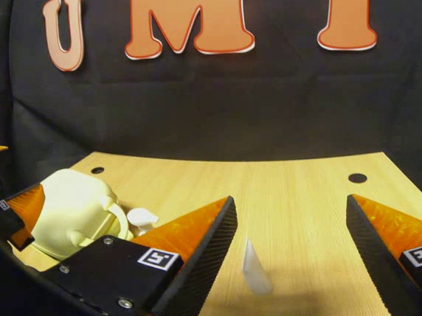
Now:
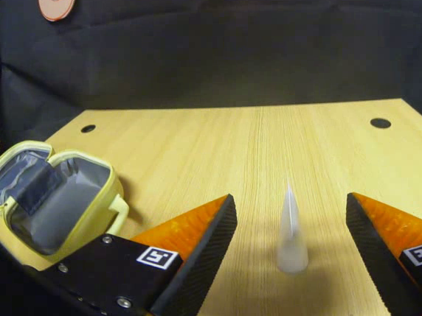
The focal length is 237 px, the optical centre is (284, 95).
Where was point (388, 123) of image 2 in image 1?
[364, 178]
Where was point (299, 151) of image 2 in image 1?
[279, 204]
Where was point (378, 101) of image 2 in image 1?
[359, 156]
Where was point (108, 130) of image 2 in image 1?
[116, 173]
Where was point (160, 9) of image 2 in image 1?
[159, 77]
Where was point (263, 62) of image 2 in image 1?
[251, 124]
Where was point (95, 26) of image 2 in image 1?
[103, 84]
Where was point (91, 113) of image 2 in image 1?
[100, 155]
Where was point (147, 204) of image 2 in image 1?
hidden
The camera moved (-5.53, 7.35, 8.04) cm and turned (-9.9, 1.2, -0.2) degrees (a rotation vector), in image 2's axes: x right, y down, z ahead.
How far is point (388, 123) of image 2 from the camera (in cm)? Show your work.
In image 1: (364, 178)
Lens distortion: too large to triangulate
Estimated depth ≈ 56.1 cm
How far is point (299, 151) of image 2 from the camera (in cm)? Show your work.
In image 1: (279, 204)
Lens distortion: too large to triangulate
Estimated depth ≈ 47.5 cm
